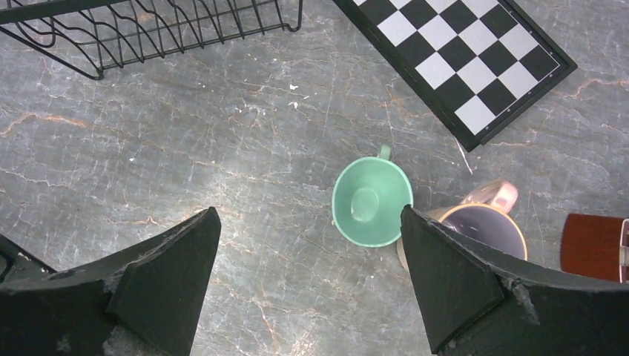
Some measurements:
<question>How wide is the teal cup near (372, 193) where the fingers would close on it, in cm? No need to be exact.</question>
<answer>Measured across, the teal cup near (372, 193) comes to 9cm.</answer>
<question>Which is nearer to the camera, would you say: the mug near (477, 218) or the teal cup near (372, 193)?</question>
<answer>Looking at the mug near (477, 218) and the teal cup near (372, 193), the camera sits closer to the mug.</answer>
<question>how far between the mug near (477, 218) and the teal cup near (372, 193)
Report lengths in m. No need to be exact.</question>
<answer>The straight-line distance between the mug near (477, 218) and the teal cup near (372, 193) is 0.12m.</answer>
